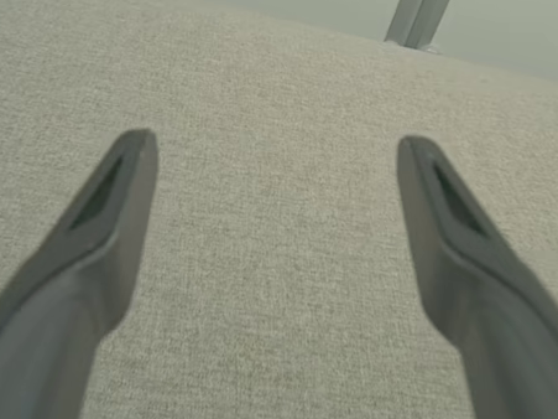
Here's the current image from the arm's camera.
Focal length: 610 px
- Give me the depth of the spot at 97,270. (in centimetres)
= 8.3
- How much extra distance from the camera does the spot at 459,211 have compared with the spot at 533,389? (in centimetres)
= 2.3
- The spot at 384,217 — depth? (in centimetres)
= 28.7
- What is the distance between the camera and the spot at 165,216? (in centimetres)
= 25.2
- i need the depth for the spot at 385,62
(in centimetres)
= 41.7
